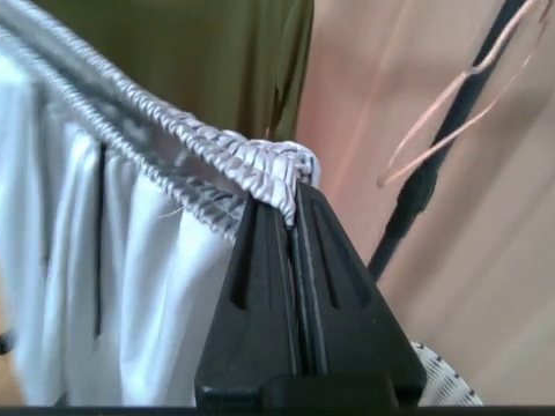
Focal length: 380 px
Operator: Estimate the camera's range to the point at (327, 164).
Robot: 0.710 m
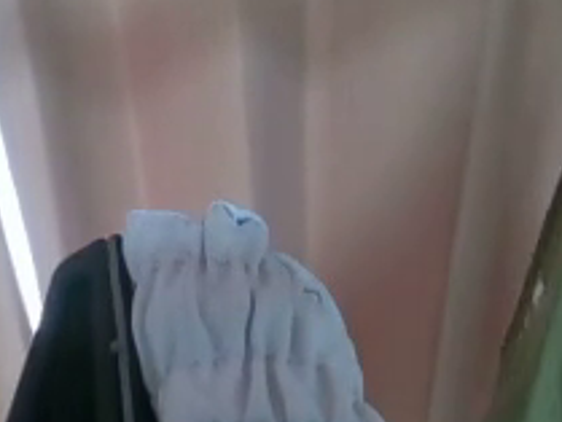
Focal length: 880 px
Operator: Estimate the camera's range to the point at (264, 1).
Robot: 0.537 m
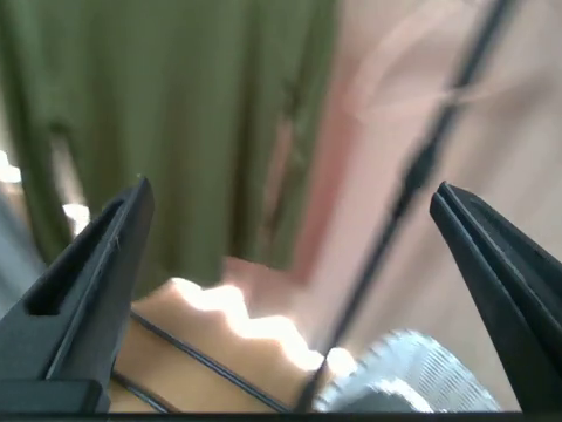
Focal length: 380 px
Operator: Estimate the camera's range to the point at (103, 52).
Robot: 0.491 m
